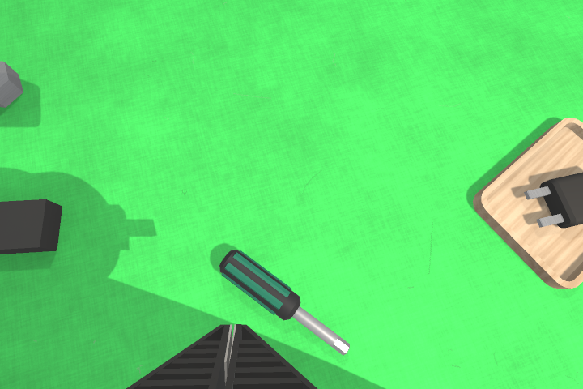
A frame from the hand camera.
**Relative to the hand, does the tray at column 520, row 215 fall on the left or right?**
right

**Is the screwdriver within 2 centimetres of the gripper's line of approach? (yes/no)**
no

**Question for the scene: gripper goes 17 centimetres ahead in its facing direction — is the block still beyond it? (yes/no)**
no

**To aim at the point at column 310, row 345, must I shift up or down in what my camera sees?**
down

